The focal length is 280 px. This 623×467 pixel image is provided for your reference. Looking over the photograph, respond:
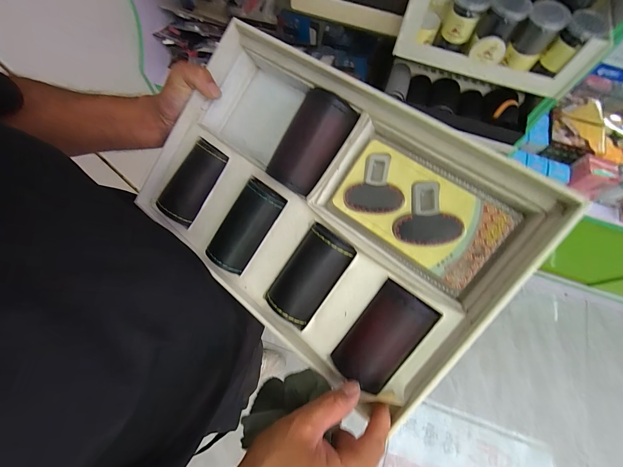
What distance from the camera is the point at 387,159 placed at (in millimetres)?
299

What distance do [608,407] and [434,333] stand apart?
154.6 cm

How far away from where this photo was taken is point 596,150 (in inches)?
33.37

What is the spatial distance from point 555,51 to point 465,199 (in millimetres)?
582

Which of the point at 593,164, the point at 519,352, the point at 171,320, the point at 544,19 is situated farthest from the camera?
the point at 519,352

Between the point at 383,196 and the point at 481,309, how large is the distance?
0.14 m

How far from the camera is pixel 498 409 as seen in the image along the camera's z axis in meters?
1.11

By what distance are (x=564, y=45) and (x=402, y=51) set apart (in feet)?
1.03

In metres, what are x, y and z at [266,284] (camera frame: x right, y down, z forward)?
(-0.053, 0.060, 0.328)

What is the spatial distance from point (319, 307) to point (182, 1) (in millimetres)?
1124

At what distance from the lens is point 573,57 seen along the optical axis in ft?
1.83

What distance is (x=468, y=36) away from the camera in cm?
60.6

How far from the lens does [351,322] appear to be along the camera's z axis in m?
0.29

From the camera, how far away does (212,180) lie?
35.1cm

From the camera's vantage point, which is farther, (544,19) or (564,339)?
(564,339)

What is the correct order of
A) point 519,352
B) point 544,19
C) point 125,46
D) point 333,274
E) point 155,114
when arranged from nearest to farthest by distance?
point 333,274 < point 155,114 < point 544,19 < point 125,46 < point 519,352

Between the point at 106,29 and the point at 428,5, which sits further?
the point at 106,29

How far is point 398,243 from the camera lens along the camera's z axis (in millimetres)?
291

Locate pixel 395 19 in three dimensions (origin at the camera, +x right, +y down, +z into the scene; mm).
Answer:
(198, -506, 660)

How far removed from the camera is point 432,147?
0.28 meters

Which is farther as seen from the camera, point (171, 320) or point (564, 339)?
point (564, 339)

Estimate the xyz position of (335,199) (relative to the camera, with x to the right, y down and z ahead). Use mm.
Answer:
(27, -39, 316)

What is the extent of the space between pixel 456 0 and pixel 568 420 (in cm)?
159.2
